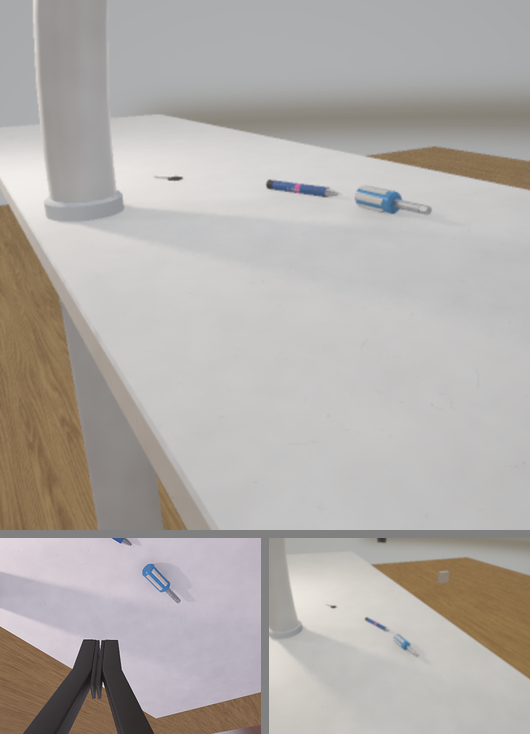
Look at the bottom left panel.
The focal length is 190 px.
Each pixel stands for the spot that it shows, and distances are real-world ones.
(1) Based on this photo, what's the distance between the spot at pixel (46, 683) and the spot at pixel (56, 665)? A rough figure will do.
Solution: The vector from the spot at pixel (46, 683) to the spot at pixel (56, 665) has a length of 467 mm.
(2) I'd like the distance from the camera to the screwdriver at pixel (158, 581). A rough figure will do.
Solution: As far as I can tell, the screwdriver at pixel (158, 581) is 319 mm from the camera.
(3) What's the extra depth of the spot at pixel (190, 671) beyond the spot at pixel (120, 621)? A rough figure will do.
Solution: The depth offset of the spot at pixel (190, 671) relative to the spot at pixel (120, 621) is 161 mm.
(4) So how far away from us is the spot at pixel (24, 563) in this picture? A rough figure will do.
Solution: The depth of the spot at pixel (24, 563) is 305 mm.
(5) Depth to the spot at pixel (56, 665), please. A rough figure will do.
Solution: The picture puts the spot at pixel (56, 665) at a depth of 2071 mm.
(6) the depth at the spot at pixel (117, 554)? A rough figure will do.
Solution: The spot at pixel (117, 554) is at a depth of 305 mm.
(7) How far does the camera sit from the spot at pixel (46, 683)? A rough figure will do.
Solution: In this image, the depth of the spot at pixel (46, 683) is roughly 2351 mm.
